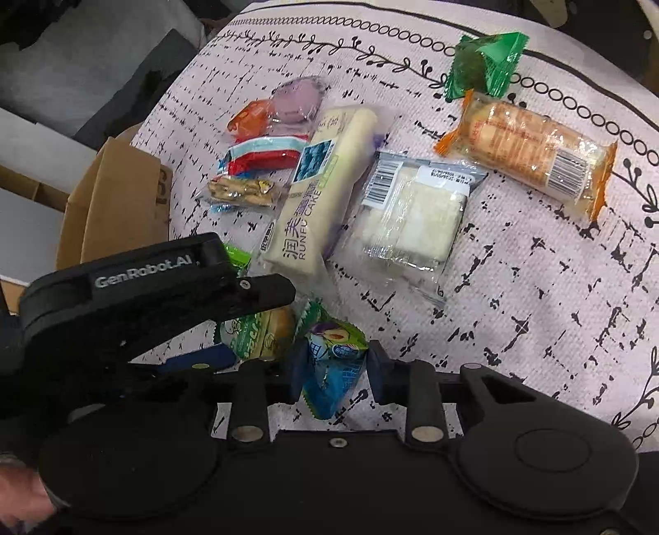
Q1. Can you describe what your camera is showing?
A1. A black gripper is over a white patterned cloth with several wrapped snacks on it, and a cardboard box stands off to the left.

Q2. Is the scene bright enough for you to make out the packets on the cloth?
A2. Yes, the light is good enough to make out the packets clearly.

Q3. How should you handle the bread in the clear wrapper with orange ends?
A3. Gently, without squashing it.

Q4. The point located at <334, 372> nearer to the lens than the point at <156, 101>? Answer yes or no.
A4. yes

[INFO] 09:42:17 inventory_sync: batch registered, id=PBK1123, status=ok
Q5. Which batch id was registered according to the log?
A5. The registered batch id was PBK1123.

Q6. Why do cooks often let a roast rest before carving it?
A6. Resting lets the juices settle back into the meat, so less runs out when it is cut.

